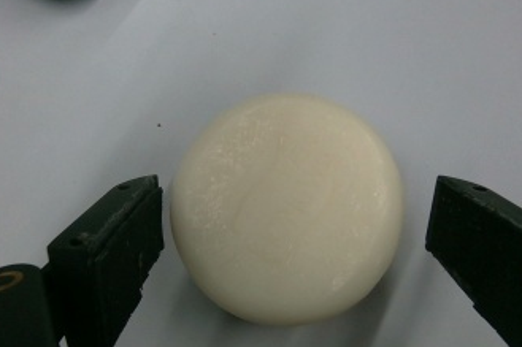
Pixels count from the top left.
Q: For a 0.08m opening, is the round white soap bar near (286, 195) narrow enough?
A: Yes
